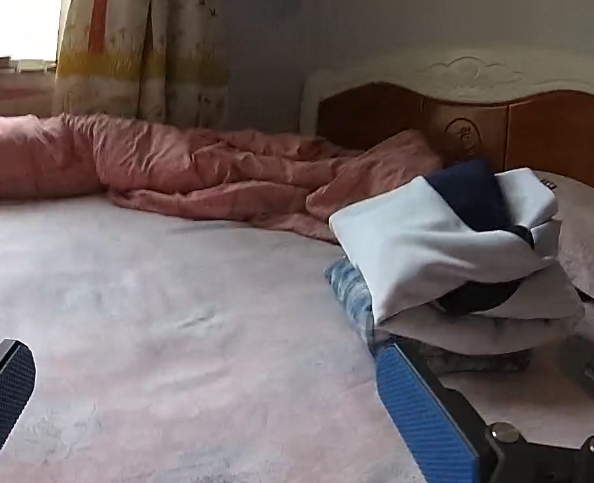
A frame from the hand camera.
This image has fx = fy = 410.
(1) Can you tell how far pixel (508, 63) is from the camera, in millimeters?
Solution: 973 mm.
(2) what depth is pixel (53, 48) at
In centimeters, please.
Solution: 111.9 cm.
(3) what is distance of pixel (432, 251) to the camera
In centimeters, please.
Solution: 30.8 cm.
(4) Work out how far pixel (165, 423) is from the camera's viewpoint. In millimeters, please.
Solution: 240 mm.
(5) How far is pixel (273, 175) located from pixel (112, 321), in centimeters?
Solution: 57.0 cm.
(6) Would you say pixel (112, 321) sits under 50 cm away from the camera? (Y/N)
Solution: Y.
